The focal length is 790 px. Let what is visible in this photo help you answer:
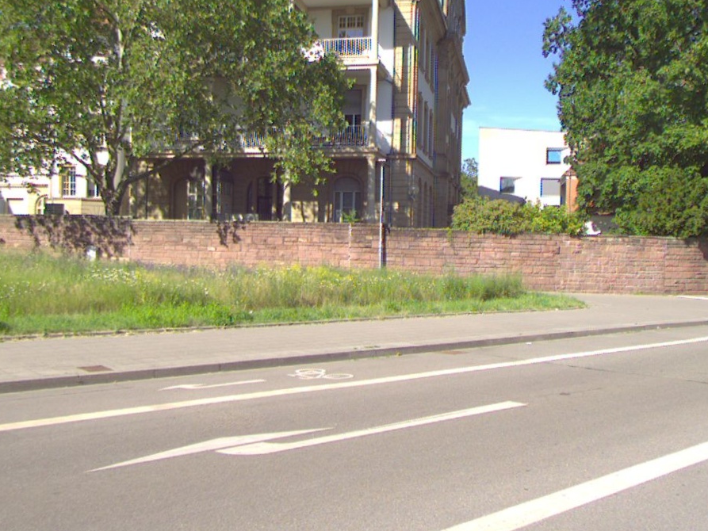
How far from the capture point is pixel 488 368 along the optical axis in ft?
37.0

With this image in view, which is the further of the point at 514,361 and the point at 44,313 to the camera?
the point at 44,313

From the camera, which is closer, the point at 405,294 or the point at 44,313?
the point at 44,313

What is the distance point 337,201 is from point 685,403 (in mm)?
35744

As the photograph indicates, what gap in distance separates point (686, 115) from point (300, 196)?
19529 millimetres

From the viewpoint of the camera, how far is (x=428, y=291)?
68.2 ft

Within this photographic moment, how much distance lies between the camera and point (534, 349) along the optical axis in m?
13.7

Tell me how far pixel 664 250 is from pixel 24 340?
2752cm

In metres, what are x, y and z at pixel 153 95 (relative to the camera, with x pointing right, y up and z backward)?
(-7.23, 5.89, -27.82)

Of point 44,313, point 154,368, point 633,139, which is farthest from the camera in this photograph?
point 633,139

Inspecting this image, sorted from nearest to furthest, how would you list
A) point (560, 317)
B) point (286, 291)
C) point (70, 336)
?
point (70, 336) → point (286, 291) → point (560, 317)

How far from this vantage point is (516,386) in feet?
31.7

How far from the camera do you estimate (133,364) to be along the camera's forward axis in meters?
9.92

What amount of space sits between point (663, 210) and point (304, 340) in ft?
78.5

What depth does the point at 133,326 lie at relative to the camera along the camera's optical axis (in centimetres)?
1285

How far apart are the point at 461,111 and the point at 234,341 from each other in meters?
56.8

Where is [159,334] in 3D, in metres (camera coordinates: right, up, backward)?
(-3.18, -1.07, -12.66)

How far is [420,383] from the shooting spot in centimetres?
973

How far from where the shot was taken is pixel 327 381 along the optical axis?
968 cm

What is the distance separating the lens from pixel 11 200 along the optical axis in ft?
239

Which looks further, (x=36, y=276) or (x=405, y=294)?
(x=405, y=294)

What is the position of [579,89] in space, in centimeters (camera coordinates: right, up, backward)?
(1156, 872, -4144)

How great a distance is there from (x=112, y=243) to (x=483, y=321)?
1980 centimetres
